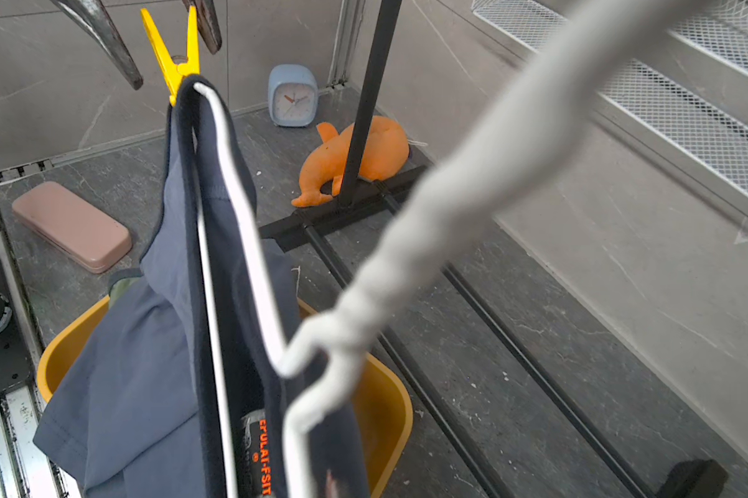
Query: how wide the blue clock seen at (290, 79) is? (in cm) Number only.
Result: 9.1
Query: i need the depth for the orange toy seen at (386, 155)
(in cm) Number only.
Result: 70.5
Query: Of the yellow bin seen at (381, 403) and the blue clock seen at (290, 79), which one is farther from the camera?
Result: blue clock
